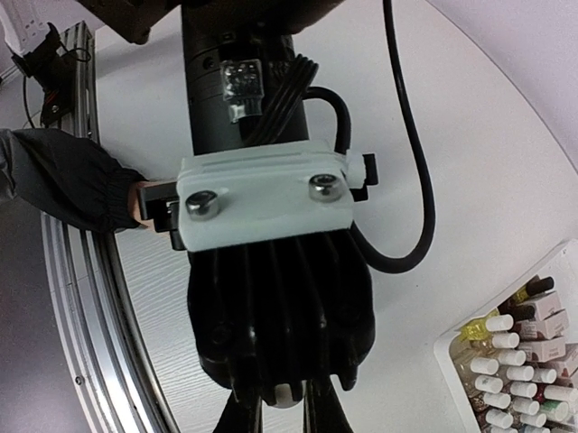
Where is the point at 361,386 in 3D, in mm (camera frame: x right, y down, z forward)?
(84, 179, 289)

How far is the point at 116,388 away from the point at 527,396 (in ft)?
1.464

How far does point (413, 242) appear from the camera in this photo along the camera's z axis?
34.1 cm

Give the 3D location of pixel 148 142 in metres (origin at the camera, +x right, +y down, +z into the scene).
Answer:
(-0.191, -0.106, 0.406)

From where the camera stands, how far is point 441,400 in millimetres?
275

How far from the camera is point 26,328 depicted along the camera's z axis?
0.304m

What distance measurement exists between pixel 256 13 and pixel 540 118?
0.583 meters

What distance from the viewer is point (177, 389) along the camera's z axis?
294 mm

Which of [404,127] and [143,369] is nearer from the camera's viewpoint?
[143,369]

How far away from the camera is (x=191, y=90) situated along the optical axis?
0.131m

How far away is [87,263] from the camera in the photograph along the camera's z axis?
1.105 feet

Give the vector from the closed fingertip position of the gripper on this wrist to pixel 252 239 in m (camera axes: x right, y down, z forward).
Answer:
(-0.005, -0.048, -0.032)

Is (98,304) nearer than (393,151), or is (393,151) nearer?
(98,304)

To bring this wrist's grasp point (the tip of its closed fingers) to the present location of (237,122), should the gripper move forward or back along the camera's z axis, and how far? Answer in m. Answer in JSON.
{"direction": "forward", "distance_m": 0.026}

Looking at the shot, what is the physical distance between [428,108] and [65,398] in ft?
2.095

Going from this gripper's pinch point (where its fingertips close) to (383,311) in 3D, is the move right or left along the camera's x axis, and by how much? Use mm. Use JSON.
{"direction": "right", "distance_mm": 111}

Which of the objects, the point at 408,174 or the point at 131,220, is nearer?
the point at 131,220

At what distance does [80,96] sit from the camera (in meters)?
0.445

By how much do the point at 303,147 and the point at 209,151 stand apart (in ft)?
0.182

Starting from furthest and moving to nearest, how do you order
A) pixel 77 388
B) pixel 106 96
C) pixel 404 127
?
pixel 106 96 > pixel 404 127 > pixel 77 388

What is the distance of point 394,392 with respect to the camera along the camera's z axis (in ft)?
0.932

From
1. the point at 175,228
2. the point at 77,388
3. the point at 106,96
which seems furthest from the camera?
the point at 106,96

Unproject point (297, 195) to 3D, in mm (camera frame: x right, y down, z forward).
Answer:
(3, -5, 66)

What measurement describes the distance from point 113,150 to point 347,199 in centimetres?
44.3

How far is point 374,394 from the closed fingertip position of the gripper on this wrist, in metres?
0.255

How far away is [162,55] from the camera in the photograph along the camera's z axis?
18.72 inches

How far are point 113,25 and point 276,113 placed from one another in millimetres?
113
